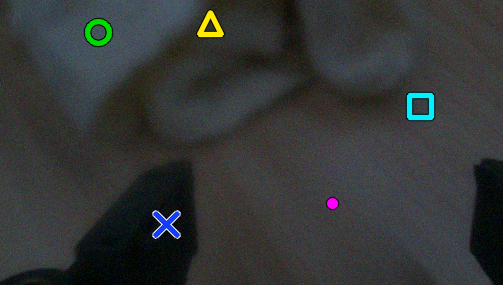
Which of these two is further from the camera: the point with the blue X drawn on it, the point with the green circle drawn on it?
the point with the green circle drawn on it
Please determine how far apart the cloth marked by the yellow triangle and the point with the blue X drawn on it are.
8 cm
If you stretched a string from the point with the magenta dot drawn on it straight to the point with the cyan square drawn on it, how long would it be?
5 cm
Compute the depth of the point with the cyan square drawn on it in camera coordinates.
14 cm
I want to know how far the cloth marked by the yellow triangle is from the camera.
14 cm
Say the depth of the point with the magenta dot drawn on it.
13 cm
